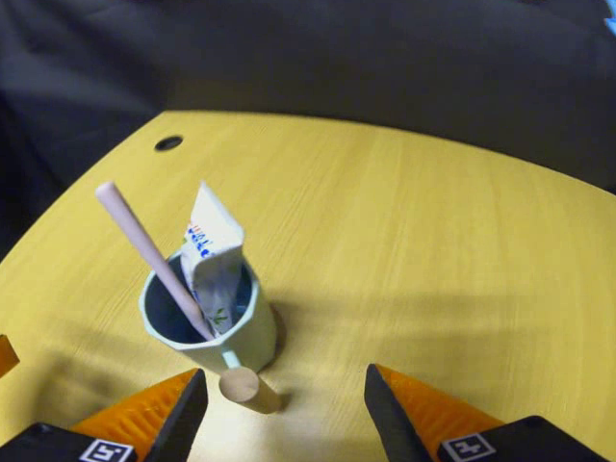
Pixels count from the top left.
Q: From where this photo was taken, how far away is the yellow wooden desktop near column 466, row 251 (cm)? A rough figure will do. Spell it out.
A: thirty-one centimetres
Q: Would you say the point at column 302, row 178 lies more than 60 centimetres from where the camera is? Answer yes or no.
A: no
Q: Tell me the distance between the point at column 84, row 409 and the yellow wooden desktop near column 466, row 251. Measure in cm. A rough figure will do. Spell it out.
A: forty-four centimetres
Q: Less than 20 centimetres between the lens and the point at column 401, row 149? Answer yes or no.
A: no
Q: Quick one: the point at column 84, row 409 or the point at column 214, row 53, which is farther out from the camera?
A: the point at column 214, row 53
